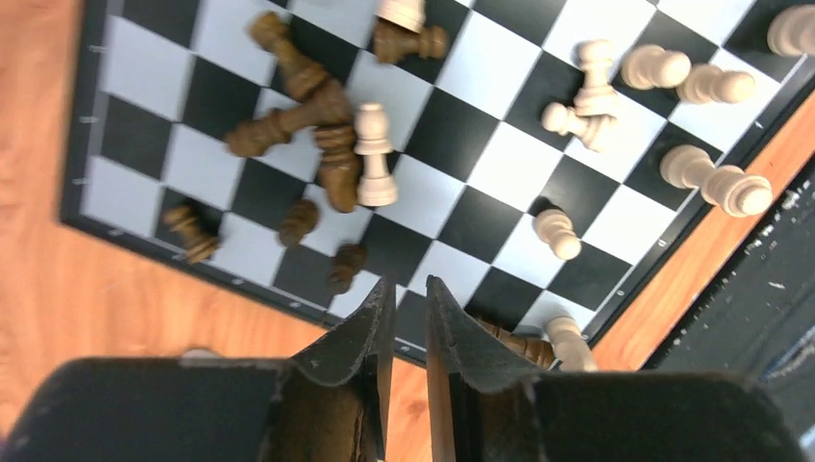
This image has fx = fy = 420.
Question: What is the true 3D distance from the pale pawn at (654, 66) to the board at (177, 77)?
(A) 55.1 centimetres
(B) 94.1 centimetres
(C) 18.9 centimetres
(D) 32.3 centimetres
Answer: (C) 18.9 centimetres

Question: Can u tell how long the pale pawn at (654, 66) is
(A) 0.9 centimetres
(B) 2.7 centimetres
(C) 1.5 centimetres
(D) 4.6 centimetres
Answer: (B) 2.7 centimetres

